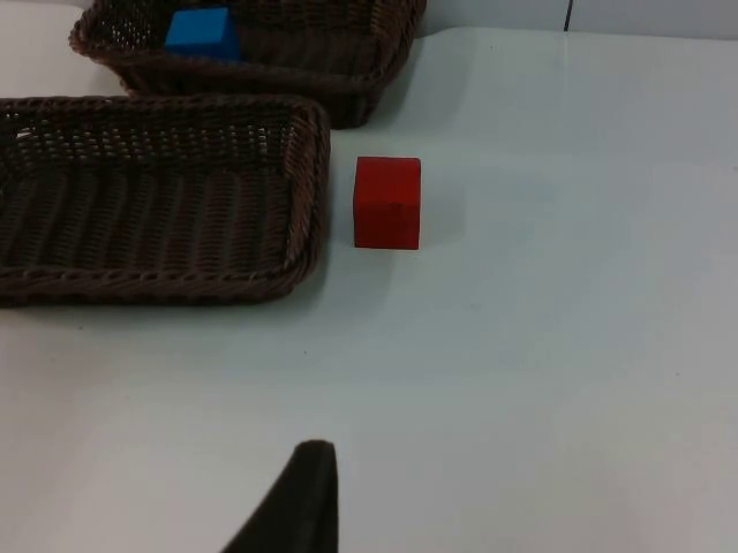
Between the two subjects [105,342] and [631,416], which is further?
[105,342]

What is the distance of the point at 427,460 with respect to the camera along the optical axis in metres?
0.413

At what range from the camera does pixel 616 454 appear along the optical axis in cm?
41.3

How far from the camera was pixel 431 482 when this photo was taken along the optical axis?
1.328 ft

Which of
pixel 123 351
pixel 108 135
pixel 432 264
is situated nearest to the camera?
pixel 123 351

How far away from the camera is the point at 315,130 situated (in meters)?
0.520

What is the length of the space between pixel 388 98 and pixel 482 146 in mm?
108

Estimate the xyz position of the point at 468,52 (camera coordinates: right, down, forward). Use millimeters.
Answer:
(99, -240, 693)

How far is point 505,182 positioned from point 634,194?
0.100m

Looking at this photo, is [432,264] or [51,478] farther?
[432,264]

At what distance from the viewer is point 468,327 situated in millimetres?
476

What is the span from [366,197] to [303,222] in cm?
5.5

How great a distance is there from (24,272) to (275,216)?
0.576 ft

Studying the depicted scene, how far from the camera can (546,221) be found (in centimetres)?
53.9

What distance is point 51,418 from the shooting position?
1.442 ft

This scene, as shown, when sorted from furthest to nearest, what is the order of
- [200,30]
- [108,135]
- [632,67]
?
[632,67]
[200,30]
[108,135]

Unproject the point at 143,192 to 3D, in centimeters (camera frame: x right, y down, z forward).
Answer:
(-17.5, -8.1, 55.3)

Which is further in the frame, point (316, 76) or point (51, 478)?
point (316, 76)

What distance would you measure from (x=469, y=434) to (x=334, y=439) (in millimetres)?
81

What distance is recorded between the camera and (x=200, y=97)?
55.0cm

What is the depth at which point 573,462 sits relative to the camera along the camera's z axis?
1.346 feet

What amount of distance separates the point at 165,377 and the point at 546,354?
0.248 metres

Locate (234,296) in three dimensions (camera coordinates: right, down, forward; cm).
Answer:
(-8.8, 0.0, 46.8)
